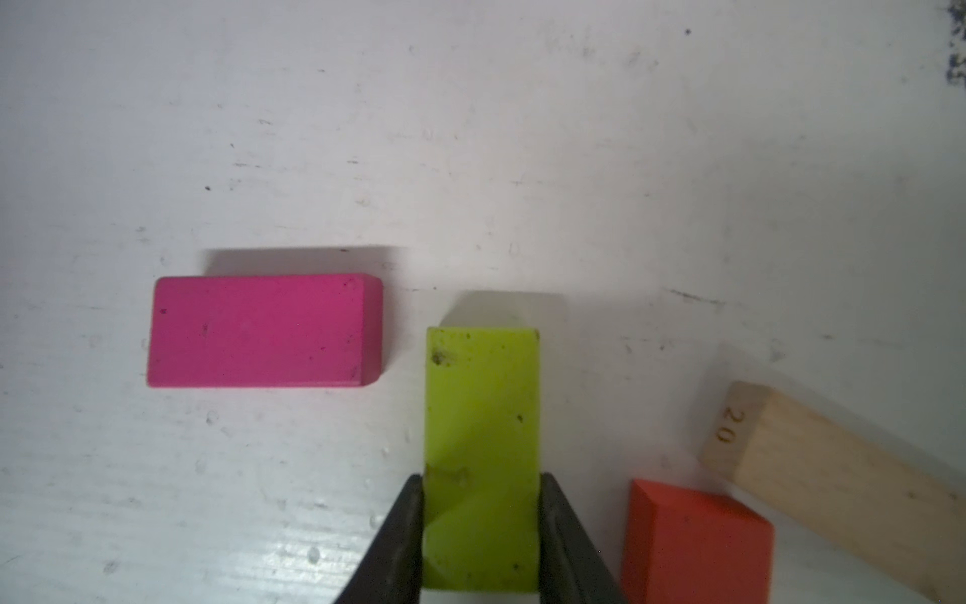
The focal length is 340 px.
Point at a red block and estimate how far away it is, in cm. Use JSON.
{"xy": [695, 543], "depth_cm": 8.2}
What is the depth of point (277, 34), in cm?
11.4
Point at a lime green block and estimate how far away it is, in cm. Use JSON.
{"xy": [481, 418], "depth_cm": 8.6}
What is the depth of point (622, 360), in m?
0.101
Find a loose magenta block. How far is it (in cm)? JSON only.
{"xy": [261, 329], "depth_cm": 9.1}
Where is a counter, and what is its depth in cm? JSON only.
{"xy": [471, 157], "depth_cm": 10.7}
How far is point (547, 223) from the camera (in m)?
0.105
